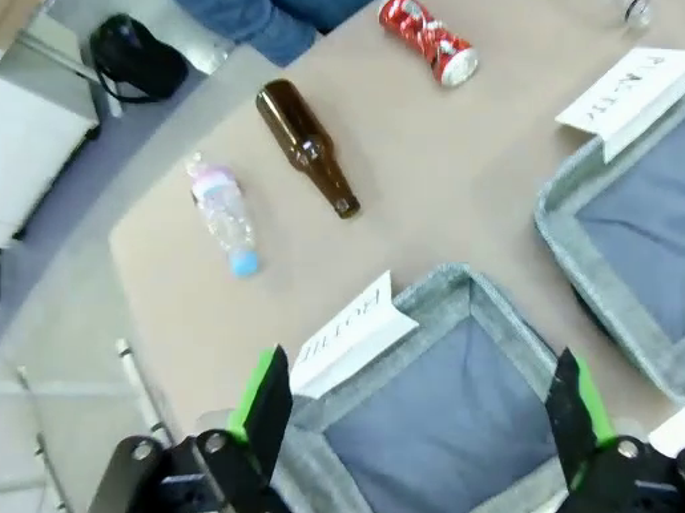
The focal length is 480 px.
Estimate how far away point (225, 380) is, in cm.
50.3
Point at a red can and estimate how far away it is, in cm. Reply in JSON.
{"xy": [451, 55], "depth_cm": 48.9}
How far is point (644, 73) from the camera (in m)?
0.42
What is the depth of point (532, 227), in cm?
46.0
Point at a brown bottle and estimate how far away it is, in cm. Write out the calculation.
Location: (287, 114)
Edges: (290, 163), (329, 137)
Apparent size = sqrt((329 - 290)^2 + (163 - 137)^2) = 47 px
Actual size: about 4.9 cm
Depth = focal length * actual size / apparent size = 480 * 4.9 / 47 = 50.0 cm
